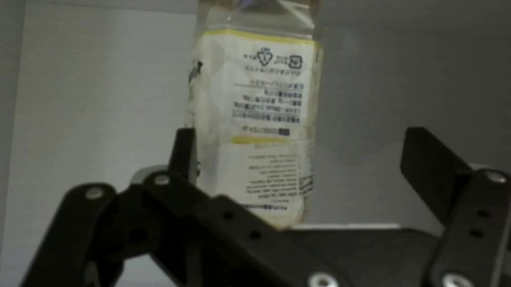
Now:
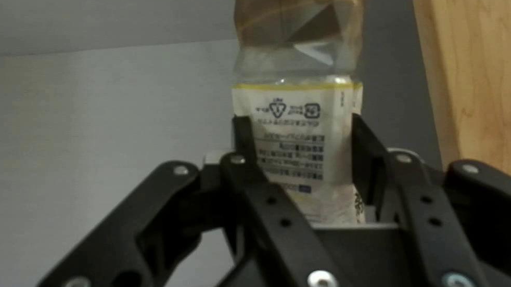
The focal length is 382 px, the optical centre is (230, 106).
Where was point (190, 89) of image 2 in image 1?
hidden
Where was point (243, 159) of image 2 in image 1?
on the gripper
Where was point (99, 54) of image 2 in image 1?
[140, 15]
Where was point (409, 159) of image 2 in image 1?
on the gripper
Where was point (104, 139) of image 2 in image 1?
[132, 109]
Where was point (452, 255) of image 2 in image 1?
on the gripper
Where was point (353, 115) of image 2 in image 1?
moved
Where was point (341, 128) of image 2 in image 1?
moved
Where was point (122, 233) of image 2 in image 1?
on the gripper
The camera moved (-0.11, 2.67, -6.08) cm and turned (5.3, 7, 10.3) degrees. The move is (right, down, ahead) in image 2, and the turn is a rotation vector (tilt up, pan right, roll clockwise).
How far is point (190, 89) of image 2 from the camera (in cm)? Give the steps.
Same point in image 1: hidden, so can't triangulate
Depth by eye: about 50.6 cm
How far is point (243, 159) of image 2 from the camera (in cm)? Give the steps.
Same point in image 1: it moves with the camera, so can't triangulate
Depth by eye: about 12.6 cm
